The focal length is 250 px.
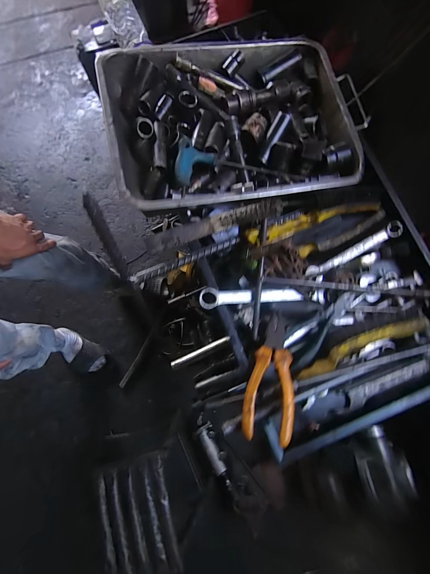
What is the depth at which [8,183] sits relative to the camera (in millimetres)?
1263

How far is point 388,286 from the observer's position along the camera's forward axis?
15.92 inches

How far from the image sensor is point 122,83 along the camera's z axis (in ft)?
1.401

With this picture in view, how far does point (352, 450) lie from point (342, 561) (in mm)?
636

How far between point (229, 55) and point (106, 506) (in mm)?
979

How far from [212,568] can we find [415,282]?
6.031 feet

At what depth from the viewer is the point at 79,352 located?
3.216 ft

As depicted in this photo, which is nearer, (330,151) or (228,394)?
(330,151)

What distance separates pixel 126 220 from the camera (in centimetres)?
116.6

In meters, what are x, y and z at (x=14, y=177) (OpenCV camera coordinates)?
(-1.027, -0.559, 1.268)

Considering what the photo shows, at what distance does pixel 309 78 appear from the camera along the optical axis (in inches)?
17.24

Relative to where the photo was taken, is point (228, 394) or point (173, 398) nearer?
point (228, 394)

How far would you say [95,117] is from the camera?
1324 millimetres

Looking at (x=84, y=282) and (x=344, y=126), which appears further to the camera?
(x=84, y=282)

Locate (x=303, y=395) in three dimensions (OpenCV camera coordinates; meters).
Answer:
(0.125, 0.152, 0.348)

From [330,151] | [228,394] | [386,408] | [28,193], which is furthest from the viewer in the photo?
[28,193]

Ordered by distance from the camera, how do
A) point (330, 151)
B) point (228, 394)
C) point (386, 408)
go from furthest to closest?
point (228, 394), point (330, 151), point (386, 408)

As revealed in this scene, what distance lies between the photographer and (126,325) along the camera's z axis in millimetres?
1066

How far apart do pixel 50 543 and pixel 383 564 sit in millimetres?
1268

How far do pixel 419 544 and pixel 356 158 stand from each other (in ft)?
4.693

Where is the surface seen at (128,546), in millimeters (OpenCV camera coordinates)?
(-202, 603, 576)

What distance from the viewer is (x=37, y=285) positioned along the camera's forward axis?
112.9 centimetres

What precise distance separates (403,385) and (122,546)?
70.2cm
